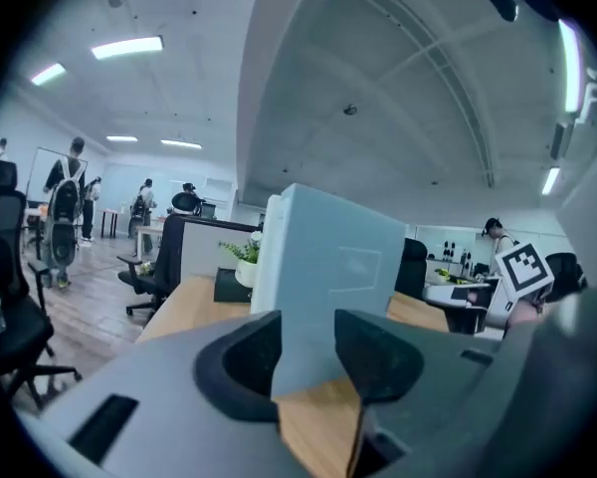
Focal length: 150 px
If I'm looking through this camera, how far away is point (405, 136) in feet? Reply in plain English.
Estimated at 8 ft.
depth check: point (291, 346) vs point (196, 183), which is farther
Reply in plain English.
Point (196, 183) is farther.
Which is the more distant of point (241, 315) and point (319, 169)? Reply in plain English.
Point (319, 169) is further away.
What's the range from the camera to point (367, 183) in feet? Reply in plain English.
The depth is 16 ft.
